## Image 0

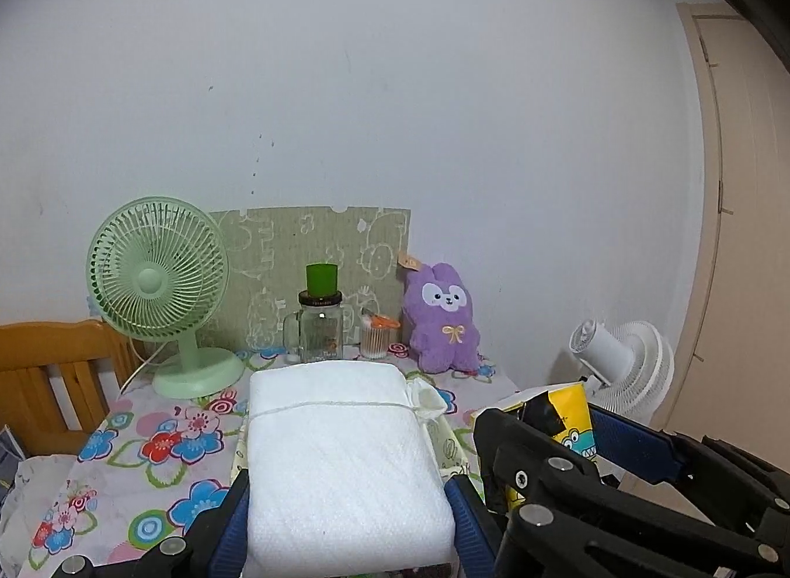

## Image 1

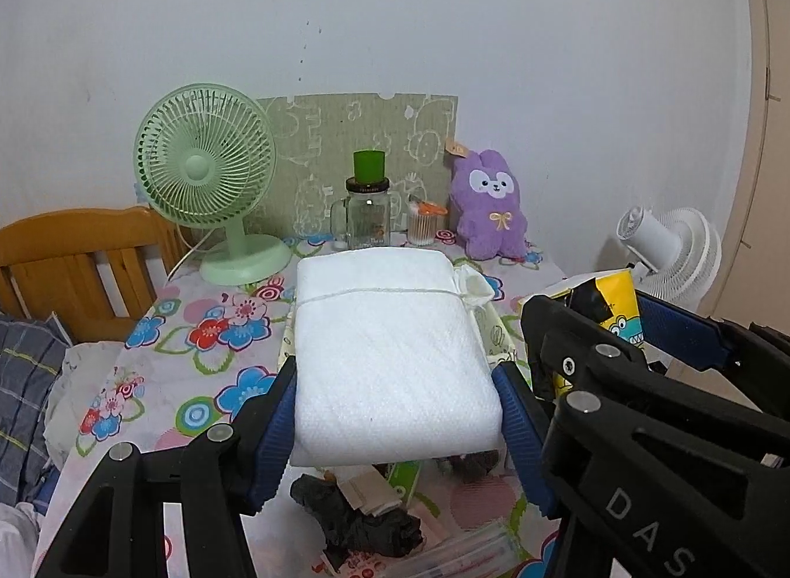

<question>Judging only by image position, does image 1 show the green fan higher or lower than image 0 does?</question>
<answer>higher</answer>
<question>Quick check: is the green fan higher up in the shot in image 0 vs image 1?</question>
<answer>no</answer>
